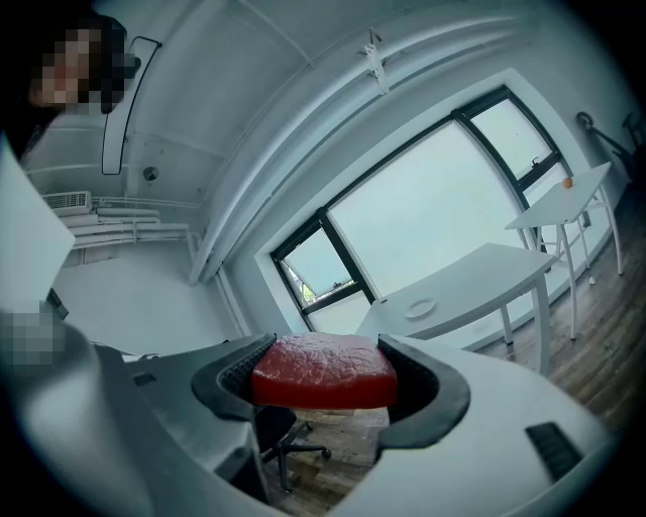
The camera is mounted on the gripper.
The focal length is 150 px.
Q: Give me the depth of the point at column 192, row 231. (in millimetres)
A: 1960 millimetres
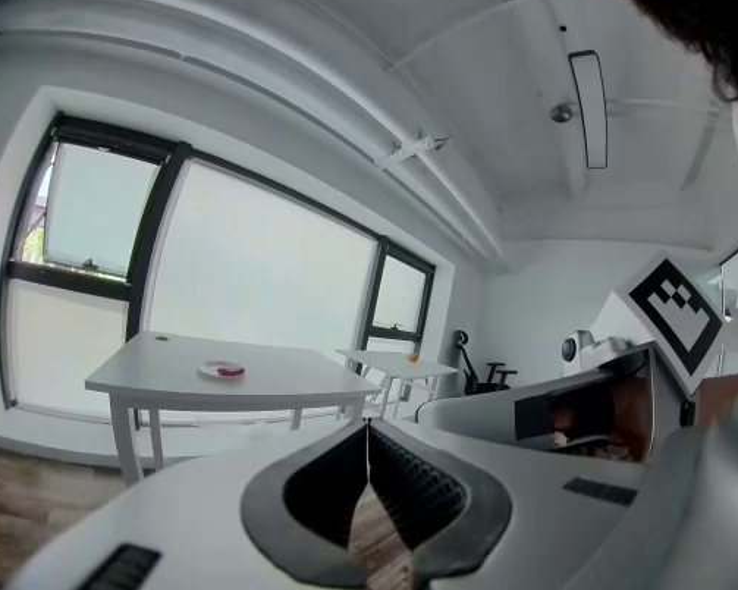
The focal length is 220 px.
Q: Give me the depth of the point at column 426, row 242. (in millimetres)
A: 2008 millimetres
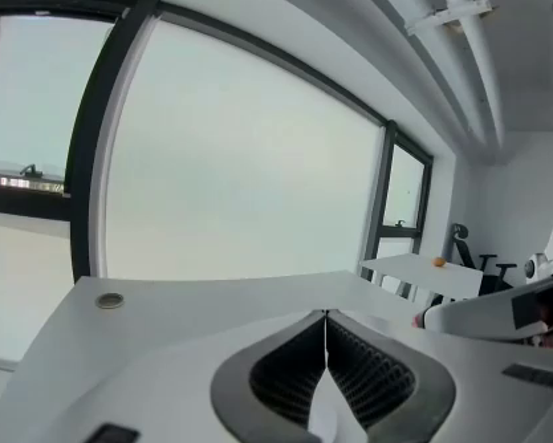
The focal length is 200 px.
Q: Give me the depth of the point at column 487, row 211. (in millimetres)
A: 1675 millimetres
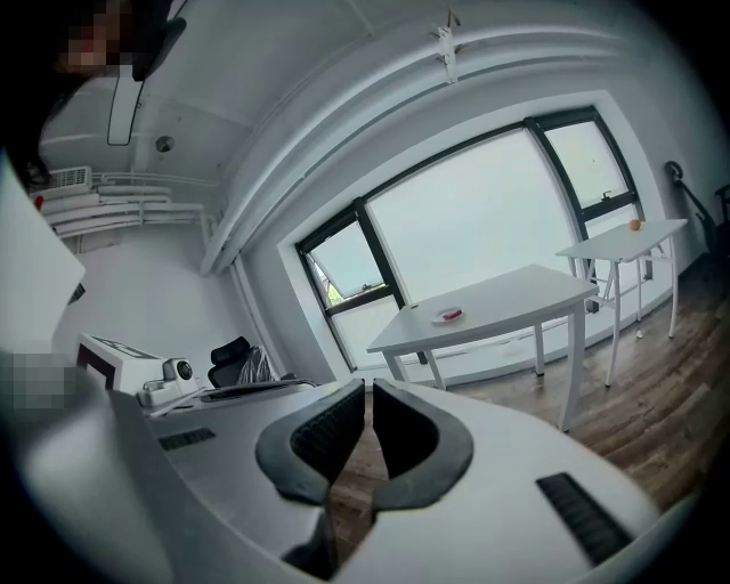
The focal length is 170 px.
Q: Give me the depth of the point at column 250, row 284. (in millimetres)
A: 1990 millimetres
